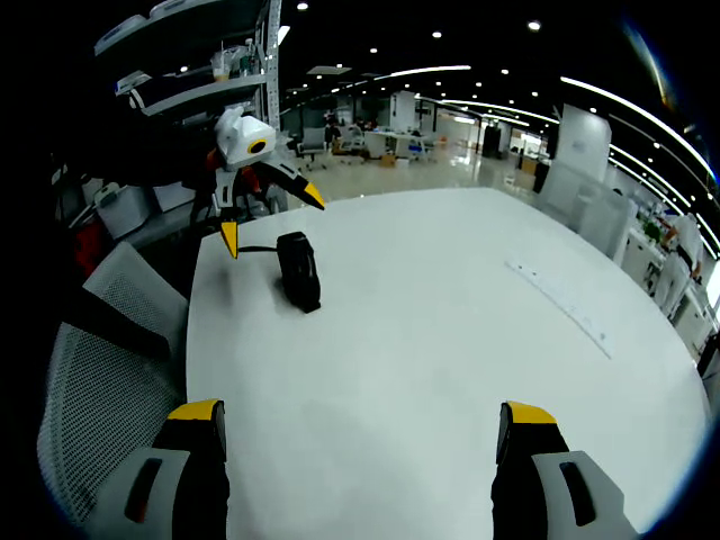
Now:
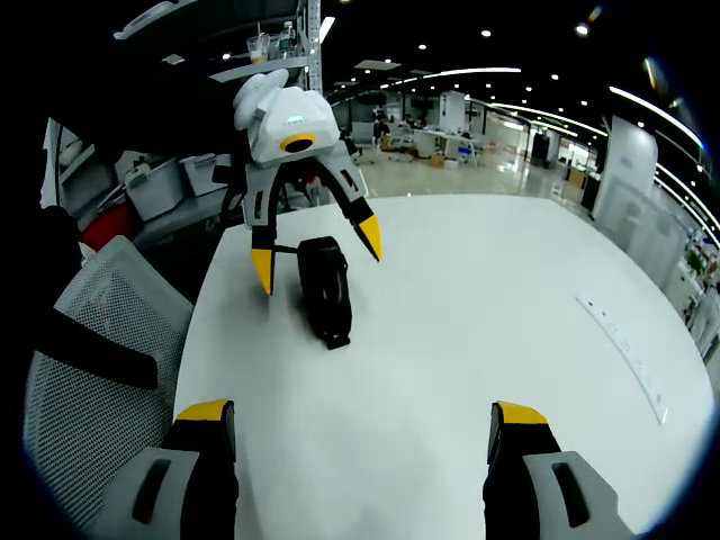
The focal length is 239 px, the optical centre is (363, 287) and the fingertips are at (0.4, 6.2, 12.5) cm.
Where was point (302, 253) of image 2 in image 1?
[282, 244]
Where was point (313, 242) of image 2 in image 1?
[287, 236]
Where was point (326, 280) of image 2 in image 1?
[302, 262]
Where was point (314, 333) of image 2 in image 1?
[292, 304]
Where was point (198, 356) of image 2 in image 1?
[202, 333]
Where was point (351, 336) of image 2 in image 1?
[321, 302]
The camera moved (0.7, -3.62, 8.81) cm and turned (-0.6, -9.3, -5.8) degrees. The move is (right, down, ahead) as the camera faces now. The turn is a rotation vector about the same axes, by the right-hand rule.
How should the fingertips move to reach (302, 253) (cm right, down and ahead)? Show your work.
Match in image 1: (282, 244)
Lens distortion: too large to triangulate
Estimated depth: about 23.4 cm
Right of the camera: about -6.3 cm
Down from the camera: about -3.5 cm
From the fingertips = (right, down, depth) - fingertips = (-6.3, -3.5, 23.4) - (0.4, 6.2, 12.5) = (-6.7, -9.7, 10.9) cm
Between the fingers? no
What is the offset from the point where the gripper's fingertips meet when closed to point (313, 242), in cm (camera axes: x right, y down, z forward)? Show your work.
Match in image 1: (287, 236)
Lens distortion: too large to triangulate
Estimated depth: about 23.9 cm
Right of the camera: about -5.2 cm
Down from the camera: about -4.7 cm
From the fingertips = (right, down, depth) - fingertips = (-5.2, -4.7, 23.9) - (0.4, 6.2, 12.5) = (-5.6, -10.9, 11.4) cm
Between the fingers? no
